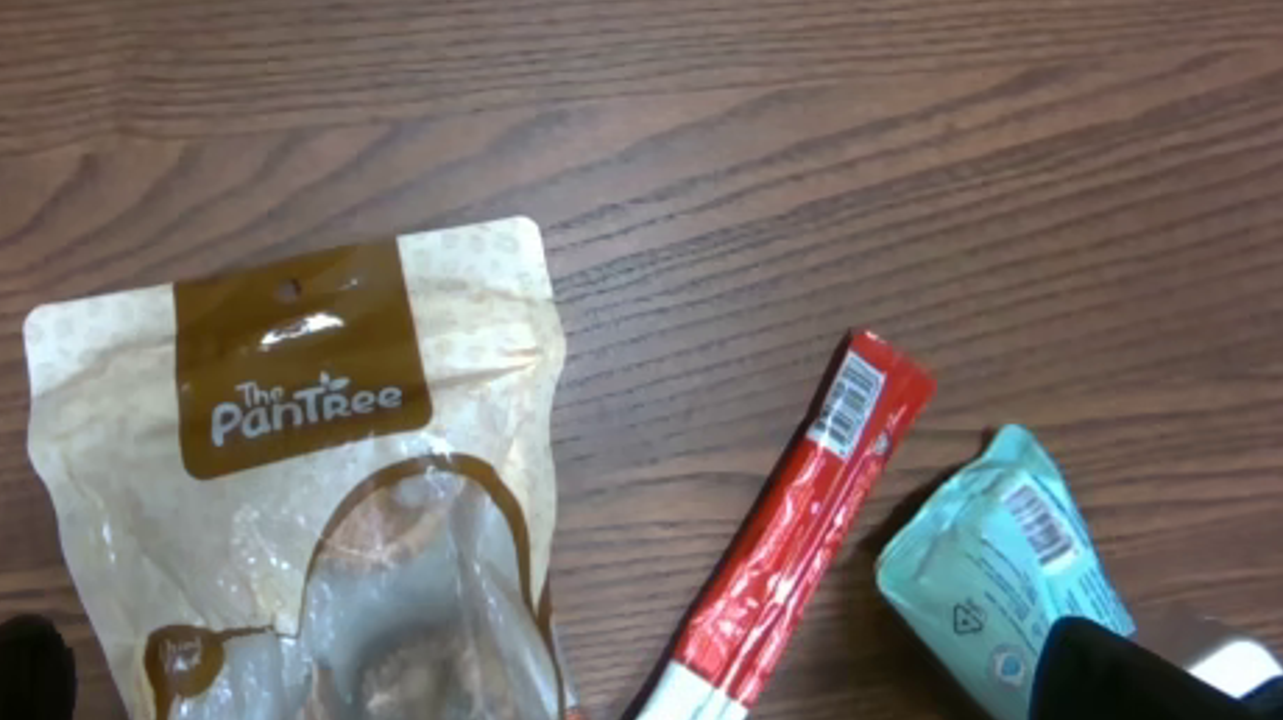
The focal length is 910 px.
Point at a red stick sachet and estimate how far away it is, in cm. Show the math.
Pixel: (748, 609)
Opposite edges: (737, 541), (815, 585)
Span in the image = sqrt((815 - 737)**2 + (585 - 541)**2) = 90 px
Real span ~ 2.9 cm
Depth = focal length * real span / span in the image = 910 * 2.9 / 90 = 29.3 cm
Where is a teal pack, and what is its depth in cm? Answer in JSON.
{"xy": [991, 570], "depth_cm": 28.6}
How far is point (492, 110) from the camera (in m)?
0.297
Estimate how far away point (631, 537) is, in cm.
29.3
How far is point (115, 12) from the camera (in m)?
0.281
